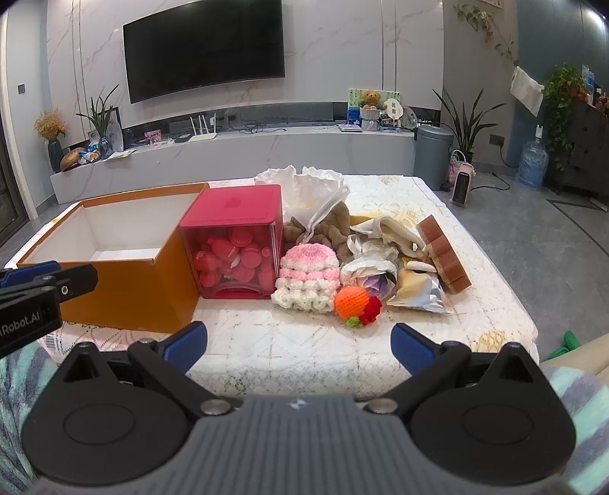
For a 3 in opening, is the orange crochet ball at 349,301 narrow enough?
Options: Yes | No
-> Yes
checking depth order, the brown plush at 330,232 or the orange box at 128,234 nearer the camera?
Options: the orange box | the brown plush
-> the brown plush
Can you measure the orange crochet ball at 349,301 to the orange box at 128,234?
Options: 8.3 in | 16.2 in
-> 16.2 in
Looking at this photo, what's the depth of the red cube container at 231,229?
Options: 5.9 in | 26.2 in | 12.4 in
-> 12.4 in
